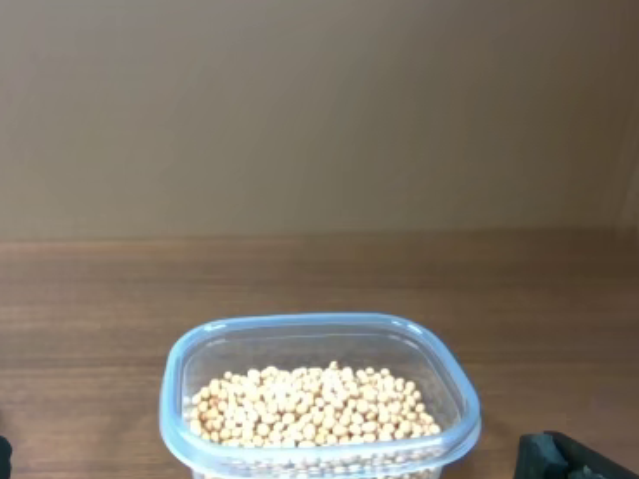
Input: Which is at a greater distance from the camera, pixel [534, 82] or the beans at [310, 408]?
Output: pixel [534, 82]
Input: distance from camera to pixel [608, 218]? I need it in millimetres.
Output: around 721 mm
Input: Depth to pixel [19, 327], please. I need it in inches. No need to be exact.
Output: around 17 in
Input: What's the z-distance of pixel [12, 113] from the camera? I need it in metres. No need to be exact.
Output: around 0.54 m
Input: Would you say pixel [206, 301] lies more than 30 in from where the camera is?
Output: no
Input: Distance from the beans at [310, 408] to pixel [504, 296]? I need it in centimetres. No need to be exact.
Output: around 29 cm
